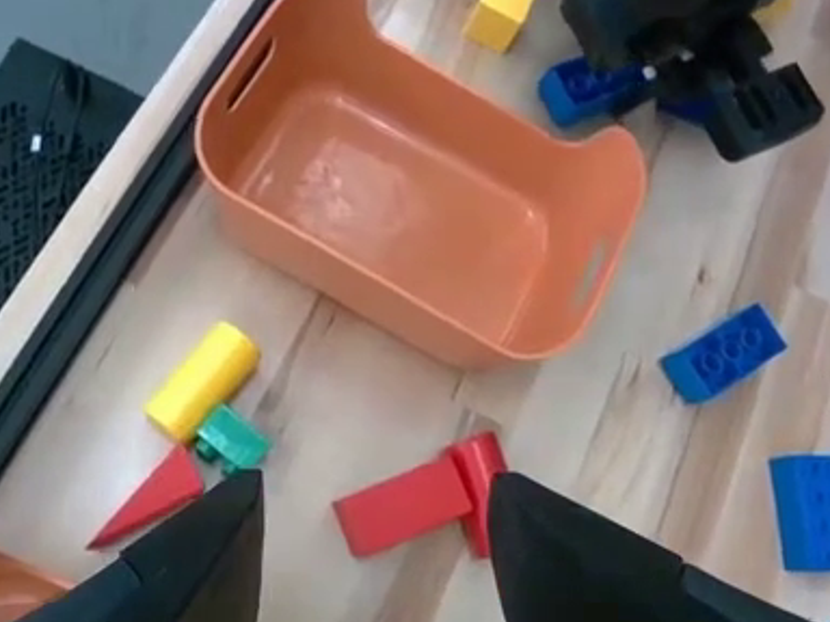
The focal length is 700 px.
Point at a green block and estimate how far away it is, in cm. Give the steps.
Location: (232, 443)
Opposite edges: (203, 422), (257, 464)
Apparent size = √((257 - 203)² + (464 - 422)²) = 68 px
True size ≈ 3.3 cm
Depth = focal length × true size / apparent size = 700 × 3.3 / 68 = 34.0 cm
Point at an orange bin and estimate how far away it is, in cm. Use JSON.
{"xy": [444, 217], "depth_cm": 41.3}
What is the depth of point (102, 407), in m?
0.361
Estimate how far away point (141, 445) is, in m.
0.360
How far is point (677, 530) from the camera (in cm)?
39.5
